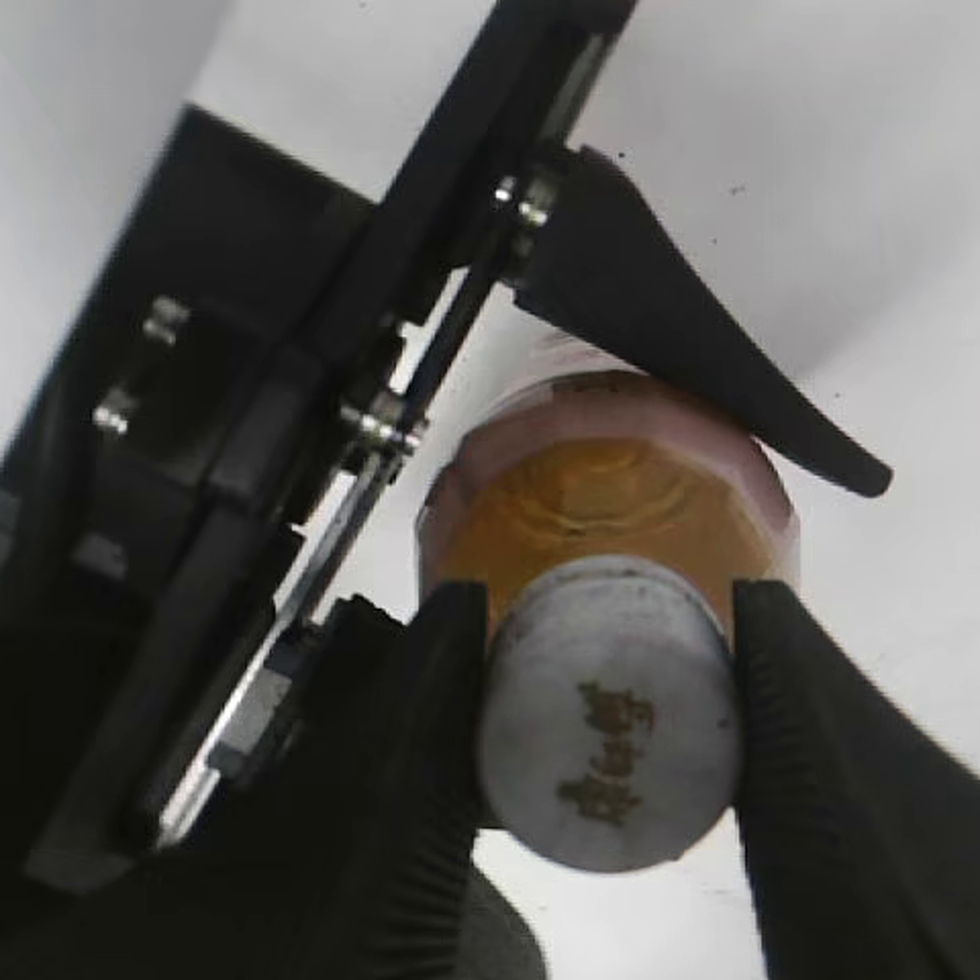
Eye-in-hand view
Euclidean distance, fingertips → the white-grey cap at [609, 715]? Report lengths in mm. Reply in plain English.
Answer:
My estimate: 20 millimetres.
